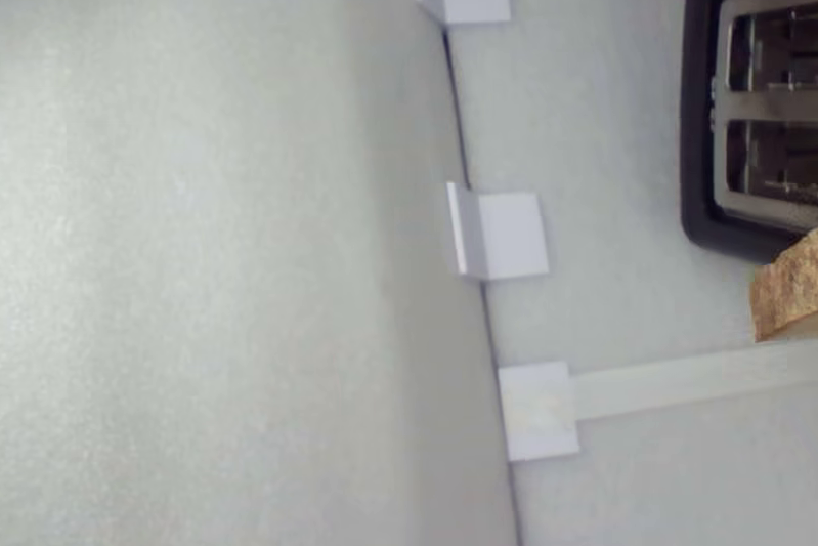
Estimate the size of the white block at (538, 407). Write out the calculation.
Physical size ≈ 7.7 cm
Edges: (533, 365), (544, 457)
Apparent size = √((544 - 533)² + (457 - 365)²) = 93 px
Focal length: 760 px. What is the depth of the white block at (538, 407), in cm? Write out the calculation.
Distance from the camera = focal length · physical size / apparent size = 760 · 7.7 / 93 = 62.9 cm
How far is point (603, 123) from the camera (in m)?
0.736
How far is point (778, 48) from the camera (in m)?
0.603
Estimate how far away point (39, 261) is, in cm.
33.9
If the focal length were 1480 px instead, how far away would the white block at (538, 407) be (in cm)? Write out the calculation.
Distance from the camera = focal length · physical size / apparent size = 1480 · 7.7 / 93 = 122.5 cm
